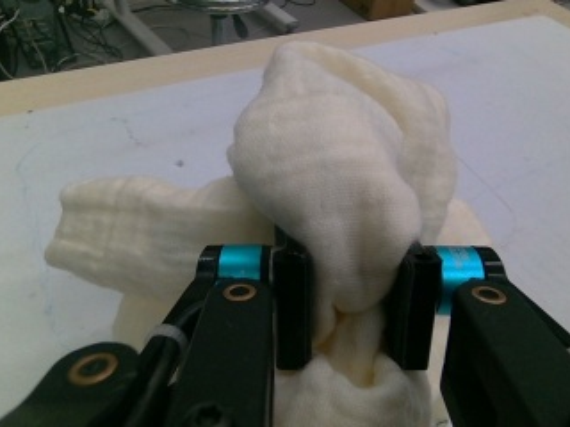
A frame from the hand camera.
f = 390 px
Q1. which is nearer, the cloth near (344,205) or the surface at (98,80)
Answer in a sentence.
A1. Weighing the cloth near (344,205) against the surface at (98,80) for camera distance, the nearer is the cloth near (344,205).

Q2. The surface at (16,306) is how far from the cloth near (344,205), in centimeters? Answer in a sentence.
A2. The 3D distance between the cloth near (344,205) and the surface at (16,306) comes to 18.9 cm.

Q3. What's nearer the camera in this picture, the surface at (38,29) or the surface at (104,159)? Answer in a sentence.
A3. When the surface at (38,29) and the surface at (104,159) are compared by distance to the camera, the closer is the surface at (104,159).

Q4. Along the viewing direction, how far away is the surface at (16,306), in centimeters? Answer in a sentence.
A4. Looking through the camera, the surface at (16,306) is about 19.6 cm away.

